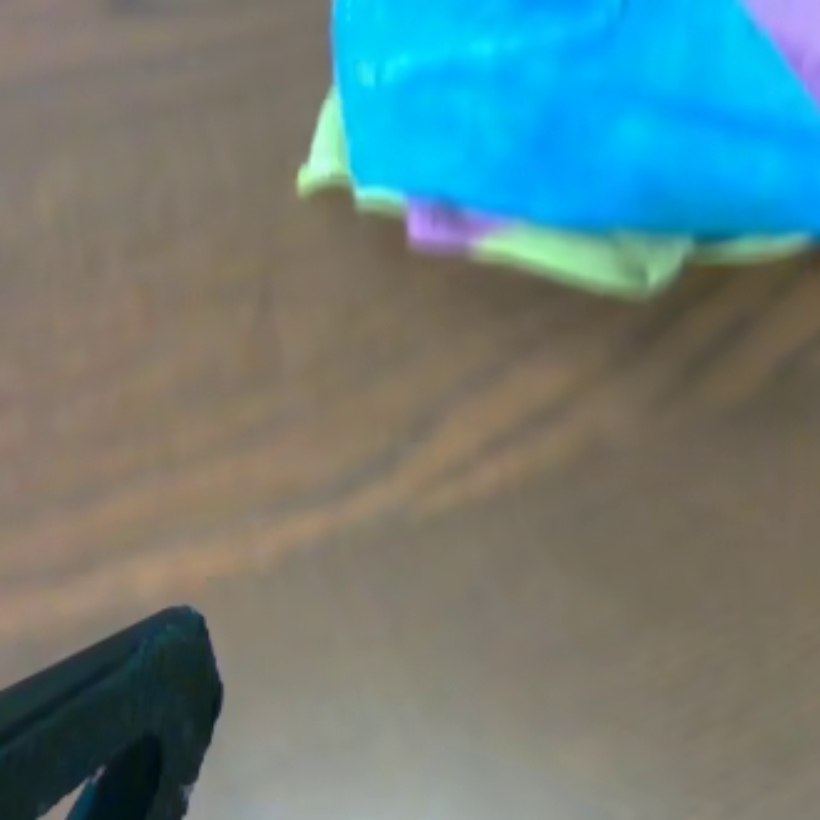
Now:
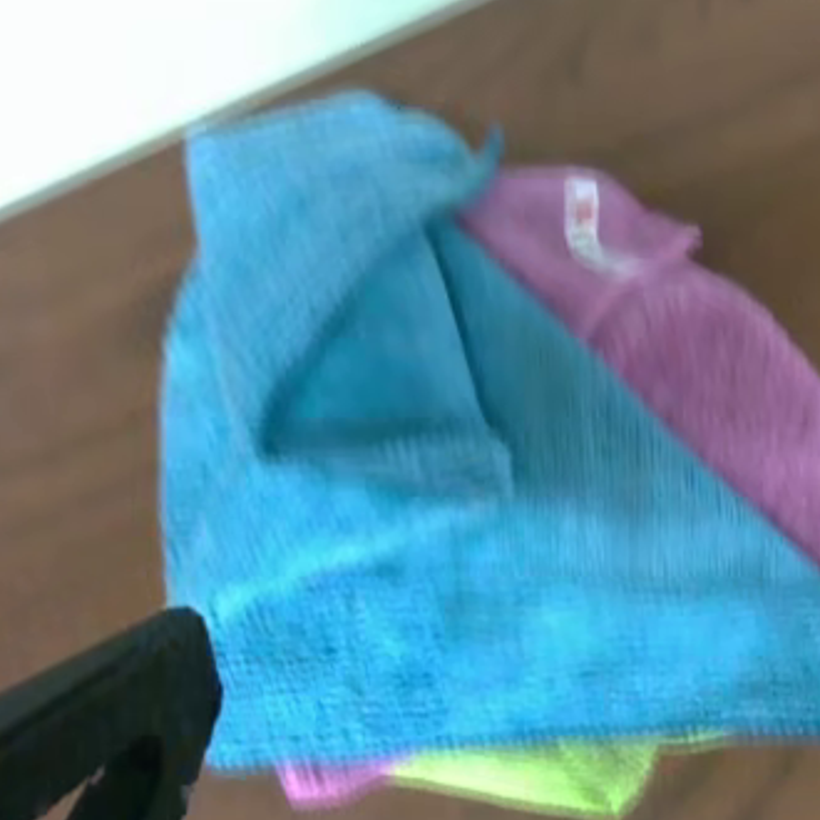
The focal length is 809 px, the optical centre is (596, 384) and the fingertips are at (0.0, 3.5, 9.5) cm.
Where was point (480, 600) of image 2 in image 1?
[580, 103]
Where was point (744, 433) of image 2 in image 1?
[796, 18]
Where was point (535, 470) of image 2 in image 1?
[638, 4]
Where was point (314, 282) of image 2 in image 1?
out of view
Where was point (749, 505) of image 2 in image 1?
[791, 69]
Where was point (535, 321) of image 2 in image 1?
out of view
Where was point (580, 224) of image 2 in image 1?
out of view
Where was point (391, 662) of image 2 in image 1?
[502, 142]
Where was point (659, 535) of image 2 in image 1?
[722, 76]
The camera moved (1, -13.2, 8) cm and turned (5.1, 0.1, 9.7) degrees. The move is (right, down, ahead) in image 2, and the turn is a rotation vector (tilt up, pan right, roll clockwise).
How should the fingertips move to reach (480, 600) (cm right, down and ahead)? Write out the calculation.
Match in image 1: (580, 103)
Lens distortion: small
Without the rotation = (580, 103) rotated by (-5.1, -0.1, -9.7) degrees = (539, 188)
Disparity in y = 188 - 600 = -412 px
Pixels from centre = 188 - 384 = -196 px
Depth = (focal length * move down - pixels from centre * move ahead) / disparity = (809 * (-13.2) - (-196) * 8) / (-412) = (-10678.8 - (-1568)) / (-412) = -9110.8 / (-412) = 22.1 cm
Right of the camera = (x - centre x) * depth / focal length = (480 - 596) * 22.1 / 809 = -3.2 cm
Down from the camera = (y - centre y) * depth / focal length = (600 - 384) * 22.1 / 809 = 5.9 cm
From the fingertips = (right, down, depth) - fingertips = (-3.2, 5.9, 22.1) - (0.0, 3.5, 9.5) = (-3.2, 2.4, 12.6) cm
Between the fingers? no
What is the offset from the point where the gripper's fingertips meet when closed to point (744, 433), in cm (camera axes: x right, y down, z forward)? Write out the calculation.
Match in image 1: (796, 18)
Lens distortion: small
Without the rotation = (796, 18) rotated by (-5.1, -0.1, -9.7) degrees = (731, 75)
Disparity in y = 75 - 433 = -358 px
Pixels from centre = 75 - 384 = -309 px
Depth = (focal length * move down - pixels from centre * move ahead) / disparity = (809 * (-13.2) - (-309) * 8) / (-358) = (-10678.8 - (-2472)) / (-358) = -8206.8 / (-358) = 22.9 cm
Right of the camera = (x - centre x) * depth / focal length = (744 - 596) * 22.9 / 809 = 4.2 cm
Down from the camera = (y - centre y) * depth / focal length = (433 - 384) * 22.9 / 809 = 1.4 cm
From the fingertips = (right, down, depth) - fingertips = (4.2, 1.4, 22.9) - (0.0, 3.5, 9.5) = (4.2, -2.1, 13.4) cm
Between the fingers? no
